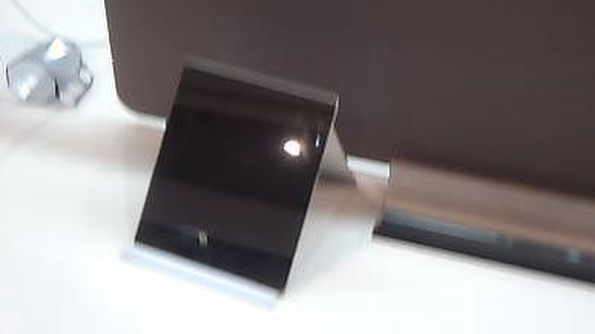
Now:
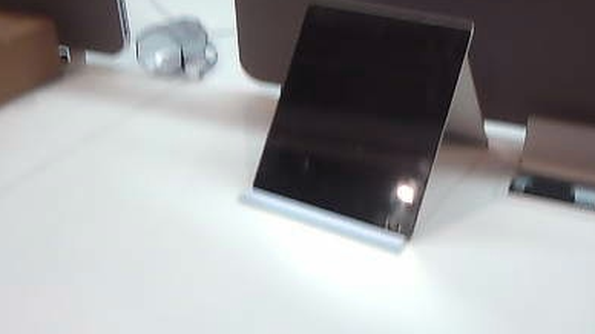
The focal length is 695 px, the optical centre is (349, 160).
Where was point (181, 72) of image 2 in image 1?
[56, 100]
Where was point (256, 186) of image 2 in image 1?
[138, 240]
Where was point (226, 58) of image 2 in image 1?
[102, 79]
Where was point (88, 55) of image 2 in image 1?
out of view
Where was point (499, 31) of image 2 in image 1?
[364, 84]
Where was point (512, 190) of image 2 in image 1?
[376, 234]
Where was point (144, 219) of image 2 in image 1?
[28, 283]
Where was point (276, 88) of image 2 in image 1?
[156, 123]
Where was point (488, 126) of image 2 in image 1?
[355, 164]
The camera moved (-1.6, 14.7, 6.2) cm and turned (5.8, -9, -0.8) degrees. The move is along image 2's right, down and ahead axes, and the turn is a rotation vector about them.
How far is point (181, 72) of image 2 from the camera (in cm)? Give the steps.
In image 1: (56, 100)
Lens distortion: small
Corrected for the turn = (56, 100) rotated by (-5.8, 9, 0.8) degrees = (179, 169)
Parallax in y = 169 - 72 = 97 px
Pixels from centre = 169 - 160 = 9 px
Depth = (focal length * move down - pixels from centre * move ahead) / parallax = (695 * 14.7 - 9 * 6.2) / 97 = (10216.5 - 55.8) / 97 = 10160.7 / 97 = 104.7 cm
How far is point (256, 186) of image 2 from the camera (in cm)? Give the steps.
In image 1: (138, 240)
Lens distortion: small
Corrected for the turn = (138, 240) rotated by (-5.8, 9, 0.8) degrees = (249, 306)
Parallax in y = 306 - 186 = 120 px
Pixels from centre = 306 - 160 = 146 px
Depth = (focal length * move down - pixels from centre * move ahead) / parallax = (695 * 14.7 - 146 * 6.2) / 120 = (10216.5 - 905.2) / 120 = 9311.3 / 120 = 77.6 cm
